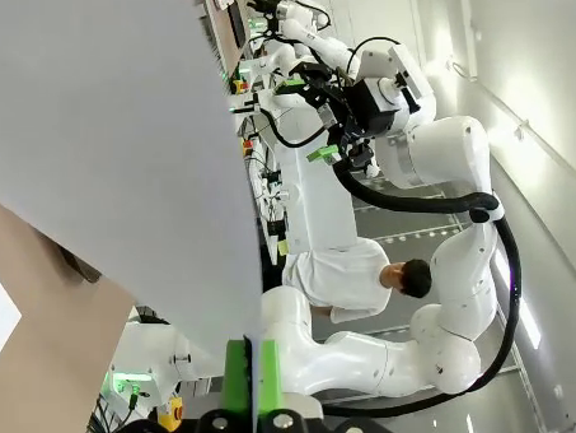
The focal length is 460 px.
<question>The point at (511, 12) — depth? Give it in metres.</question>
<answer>2.83 m</answer>
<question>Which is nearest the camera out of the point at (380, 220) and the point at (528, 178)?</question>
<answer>the point at (528, 178)</answer>
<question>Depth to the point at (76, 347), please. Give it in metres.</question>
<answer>0.52 m</answer>
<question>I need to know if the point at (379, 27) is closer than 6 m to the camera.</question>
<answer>yes</answer>
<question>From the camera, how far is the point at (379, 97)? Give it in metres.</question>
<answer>0.58 m</answer>
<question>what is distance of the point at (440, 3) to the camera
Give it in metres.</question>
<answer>4.00 m</answer>
